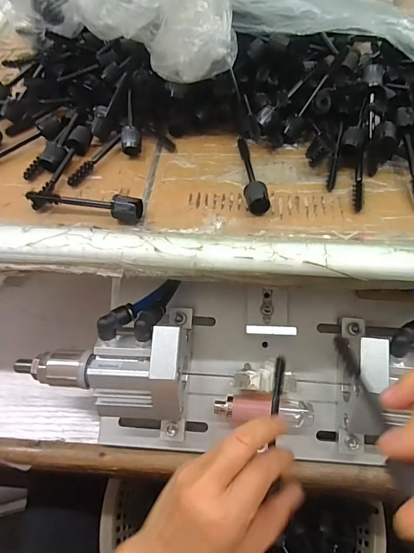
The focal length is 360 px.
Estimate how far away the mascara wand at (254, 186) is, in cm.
29.2
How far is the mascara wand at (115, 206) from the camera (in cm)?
27.5
